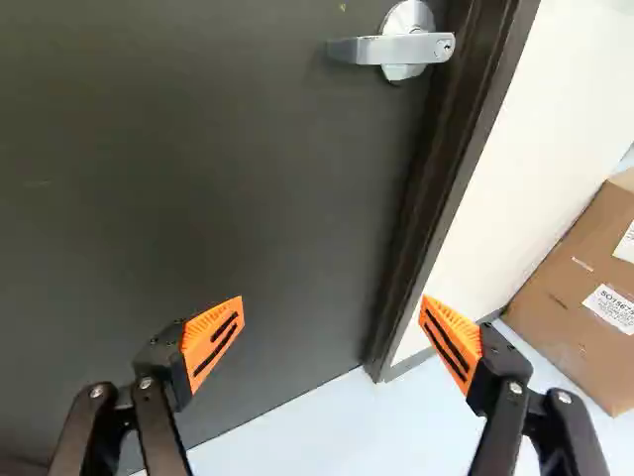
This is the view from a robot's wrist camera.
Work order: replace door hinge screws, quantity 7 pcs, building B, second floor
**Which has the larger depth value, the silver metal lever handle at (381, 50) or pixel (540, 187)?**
pixel (540, 187)

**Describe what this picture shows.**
An open gripper with orange fingertips faces a closed dark door with a silver lever handle, beside a white wall and a cardboard box.

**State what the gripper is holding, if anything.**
nothing; it is open and empty

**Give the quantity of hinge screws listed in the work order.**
7 pcs

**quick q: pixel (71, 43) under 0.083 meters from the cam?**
nope

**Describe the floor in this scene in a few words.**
pale, smooth, light grey floor

